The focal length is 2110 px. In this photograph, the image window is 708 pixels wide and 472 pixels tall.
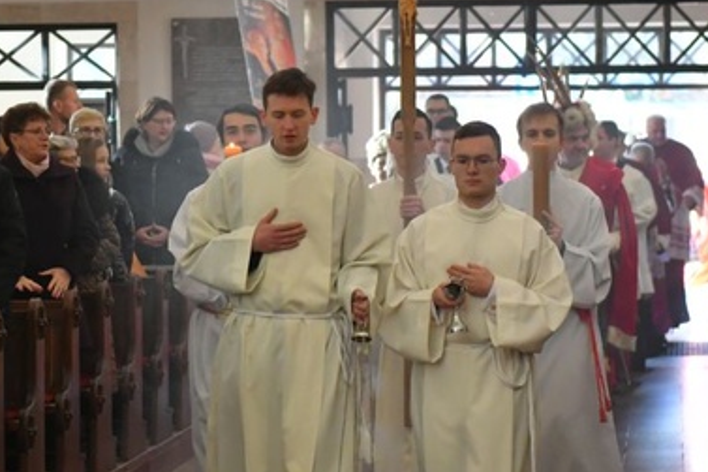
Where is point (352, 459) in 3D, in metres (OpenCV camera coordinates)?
(-0.01, 0.79, 7.41)

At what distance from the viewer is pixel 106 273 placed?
10.7m

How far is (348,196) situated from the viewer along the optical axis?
7481mm

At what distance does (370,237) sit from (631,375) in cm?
945

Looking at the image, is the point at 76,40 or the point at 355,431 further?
the point at 76,40

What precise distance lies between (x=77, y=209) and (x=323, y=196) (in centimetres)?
302

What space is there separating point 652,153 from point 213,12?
3.93 meters

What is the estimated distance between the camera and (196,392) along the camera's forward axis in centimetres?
919

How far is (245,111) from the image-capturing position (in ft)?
35.0

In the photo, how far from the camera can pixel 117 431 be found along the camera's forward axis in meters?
11.2

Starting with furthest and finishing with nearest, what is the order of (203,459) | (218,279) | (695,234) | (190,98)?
1. (695,234)
2. (190,98)
3. (203,459)
4. (218,279)

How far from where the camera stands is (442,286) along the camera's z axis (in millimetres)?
7377

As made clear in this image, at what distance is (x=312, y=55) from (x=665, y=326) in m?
3.85

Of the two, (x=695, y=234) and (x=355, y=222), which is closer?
(x=355, y=222)

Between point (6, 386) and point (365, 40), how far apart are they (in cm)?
910

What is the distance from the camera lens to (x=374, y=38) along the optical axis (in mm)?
18387

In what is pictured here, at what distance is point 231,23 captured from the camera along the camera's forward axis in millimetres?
17581

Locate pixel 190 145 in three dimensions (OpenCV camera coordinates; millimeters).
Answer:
(-997, -550, 12863)

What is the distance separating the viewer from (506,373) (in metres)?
7.42

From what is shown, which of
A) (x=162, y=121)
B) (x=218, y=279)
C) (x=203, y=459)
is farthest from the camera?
(x=162, y=121)

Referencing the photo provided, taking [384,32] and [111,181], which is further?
[384,32]

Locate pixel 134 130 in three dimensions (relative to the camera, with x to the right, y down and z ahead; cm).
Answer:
(-134, -64, 1285)

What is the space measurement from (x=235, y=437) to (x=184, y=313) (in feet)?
17.0
